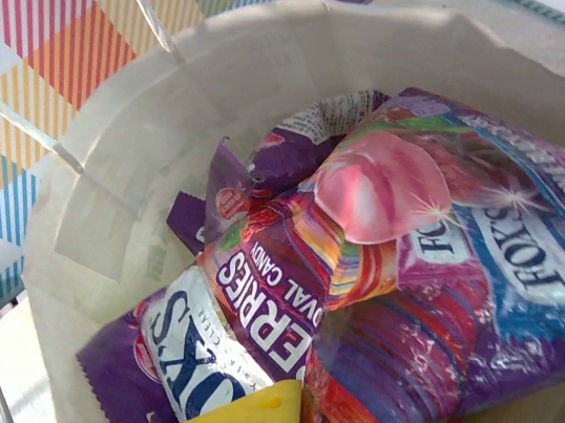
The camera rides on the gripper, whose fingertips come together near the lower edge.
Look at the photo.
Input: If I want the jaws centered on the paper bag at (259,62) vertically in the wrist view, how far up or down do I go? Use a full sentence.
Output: From the hand camera's perspective, the paper bag at (259,62) is offset from the gripper centerline by 0.065m up.
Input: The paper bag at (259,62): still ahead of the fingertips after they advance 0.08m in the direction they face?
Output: yes
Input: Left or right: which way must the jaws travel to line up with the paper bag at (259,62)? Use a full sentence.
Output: Relative to the end effector, the paper bag at (259,62) falls on the left.
